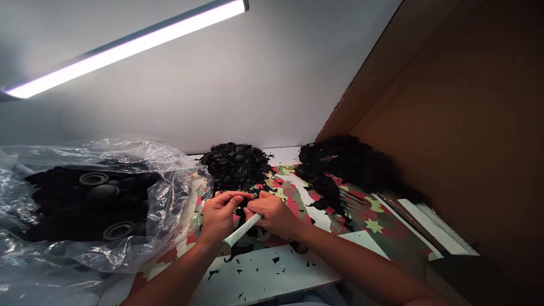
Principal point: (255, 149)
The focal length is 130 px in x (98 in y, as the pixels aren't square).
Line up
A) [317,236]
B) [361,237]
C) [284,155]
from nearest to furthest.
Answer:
[317,236]
[361,237]
[284,155]

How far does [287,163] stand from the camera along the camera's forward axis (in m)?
0.516

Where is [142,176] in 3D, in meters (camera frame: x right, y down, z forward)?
(-0.256, 0.080, 0.300)

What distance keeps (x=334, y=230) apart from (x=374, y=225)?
4.41 inches

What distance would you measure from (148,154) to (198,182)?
0.181 m

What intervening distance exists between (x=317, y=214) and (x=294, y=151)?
31.8cm

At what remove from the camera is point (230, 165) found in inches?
17.53

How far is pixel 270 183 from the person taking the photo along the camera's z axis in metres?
0.437

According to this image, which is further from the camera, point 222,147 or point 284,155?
point 284,155

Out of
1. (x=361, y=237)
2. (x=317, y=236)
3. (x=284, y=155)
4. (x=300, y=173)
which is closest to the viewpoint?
(x=317, y=236)

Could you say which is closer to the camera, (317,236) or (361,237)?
(317,236)

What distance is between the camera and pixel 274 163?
0.514 meters

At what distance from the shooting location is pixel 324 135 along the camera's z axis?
22.17 inches

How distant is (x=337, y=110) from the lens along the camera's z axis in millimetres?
474

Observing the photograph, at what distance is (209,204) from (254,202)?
0.281ft

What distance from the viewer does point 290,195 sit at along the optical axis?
0.403m

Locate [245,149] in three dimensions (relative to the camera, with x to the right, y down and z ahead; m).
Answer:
(-0.039, -0.006, 0.512)

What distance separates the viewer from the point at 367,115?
1.580 feet

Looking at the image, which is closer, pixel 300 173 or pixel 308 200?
pixel 308 200

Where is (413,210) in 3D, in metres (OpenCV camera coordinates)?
(0.426, 0.217, 0.359)

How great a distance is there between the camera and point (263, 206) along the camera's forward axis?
0.797 feet

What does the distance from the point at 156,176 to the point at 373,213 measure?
577 millimetres

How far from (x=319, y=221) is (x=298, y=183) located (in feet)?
0.470
